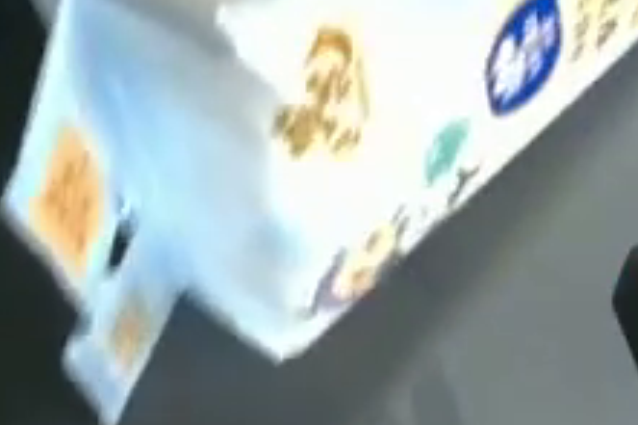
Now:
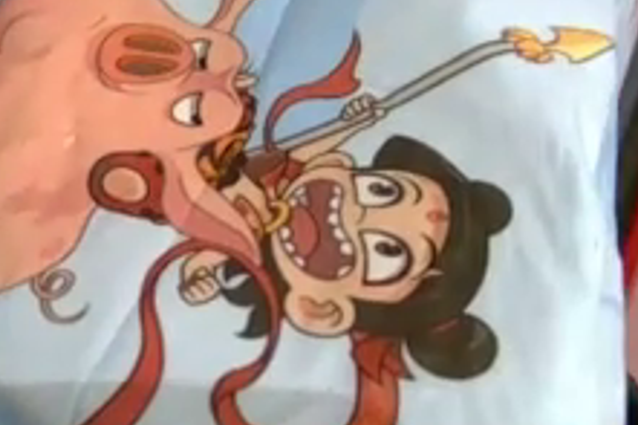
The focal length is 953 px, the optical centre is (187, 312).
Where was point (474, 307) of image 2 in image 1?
moved
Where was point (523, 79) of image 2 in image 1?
moved
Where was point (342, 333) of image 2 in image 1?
moved
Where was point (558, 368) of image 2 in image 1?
moved
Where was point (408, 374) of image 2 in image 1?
moved
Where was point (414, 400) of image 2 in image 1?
moved
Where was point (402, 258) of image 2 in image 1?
moved
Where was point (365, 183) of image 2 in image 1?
moved
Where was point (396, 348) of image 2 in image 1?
moved
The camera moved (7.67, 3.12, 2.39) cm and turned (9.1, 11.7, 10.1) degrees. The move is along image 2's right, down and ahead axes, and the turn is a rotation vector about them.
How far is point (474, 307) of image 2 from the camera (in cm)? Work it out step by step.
Match in image 1: it moved, so can't triangulate
Depth: about 8.6 cm
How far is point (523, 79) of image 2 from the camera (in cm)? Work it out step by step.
Match in image 1: it moved, so can't triangulate
Depth: about 9.7 cm
